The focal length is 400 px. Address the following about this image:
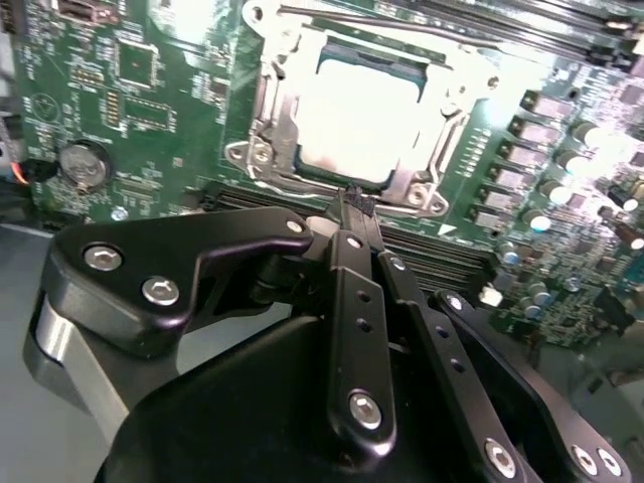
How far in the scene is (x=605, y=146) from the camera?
0.164 metres

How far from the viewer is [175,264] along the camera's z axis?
79mm

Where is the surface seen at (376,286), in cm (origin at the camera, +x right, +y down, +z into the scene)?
(1.4, 1.2, 10.0)

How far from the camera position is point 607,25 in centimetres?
13.9

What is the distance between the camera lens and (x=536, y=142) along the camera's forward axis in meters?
0.161

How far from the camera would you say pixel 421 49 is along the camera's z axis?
0.486 feet

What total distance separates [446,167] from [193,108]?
111 millimetres

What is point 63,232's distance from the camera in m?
0.072

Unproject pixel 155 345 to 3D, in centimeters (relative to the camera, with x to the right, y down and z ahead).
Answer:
(-2.9, 1.9, 6.9)

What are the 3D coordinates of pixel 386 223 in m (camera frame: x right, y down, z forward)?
(0.031, -0.007, 0.190)

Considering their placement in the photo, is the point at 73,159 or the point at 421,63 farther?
the point at 73,159

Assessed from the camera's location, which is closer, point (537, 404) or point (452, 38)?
point (537, 404)

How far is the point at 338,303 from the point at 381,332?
1.1 cm

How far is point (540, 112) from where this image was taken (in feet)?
0.499

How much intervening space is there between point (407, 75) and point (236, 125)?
0.072 metres

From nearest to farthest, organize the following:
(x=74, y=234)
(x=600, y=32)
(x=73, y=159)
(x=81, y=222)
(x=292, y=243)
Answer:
(x=74, y=234), (x=292, y=243), (x=600, y=32), (x=73, y=159), (x=81, y=222)

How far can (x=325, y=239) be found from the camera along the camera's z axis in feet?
0.403

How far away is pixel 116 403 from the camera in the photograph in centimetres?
6.3

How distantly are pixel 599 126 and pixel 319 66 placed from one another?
11.5cm

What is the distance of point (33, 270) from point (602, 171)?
0.837 feet

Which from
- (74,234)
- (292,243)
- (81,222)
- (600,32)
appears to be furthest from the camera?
(81,222)

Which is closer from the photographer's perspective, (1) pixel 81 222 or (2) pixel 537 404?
(2) pixel 537 404

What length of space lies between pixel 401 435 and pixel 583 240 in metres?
0.165
